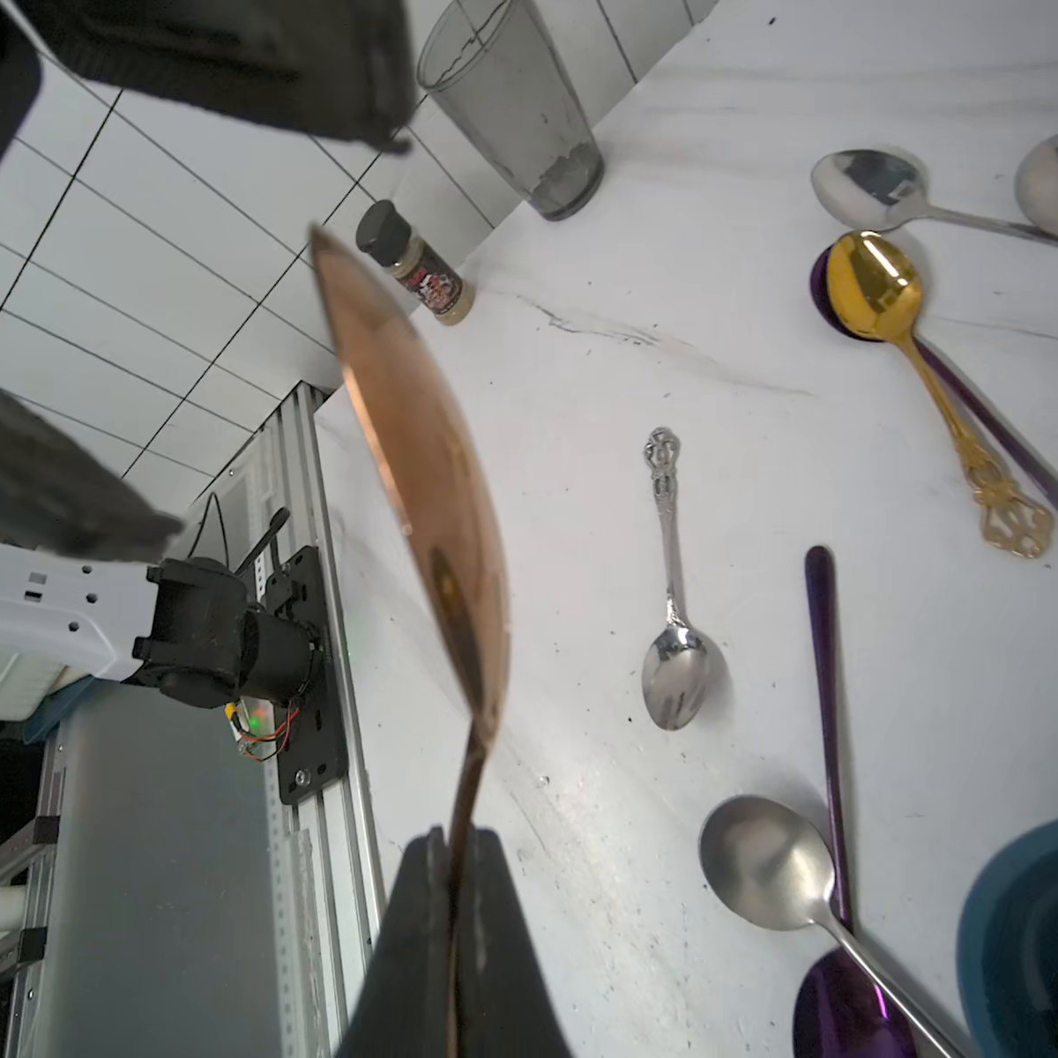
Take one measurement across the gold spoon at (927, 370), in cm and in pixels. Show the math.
Real size ≈ 16.2 cm
Opposite edges: (841, 238), (1045, 549)
Size in pixels = √((1045 - 841)² + (549 - 238)²) = 372 px
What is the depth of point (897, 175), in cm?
29.9
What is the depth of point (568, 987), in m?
0.298
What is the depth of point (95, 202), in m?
0.478
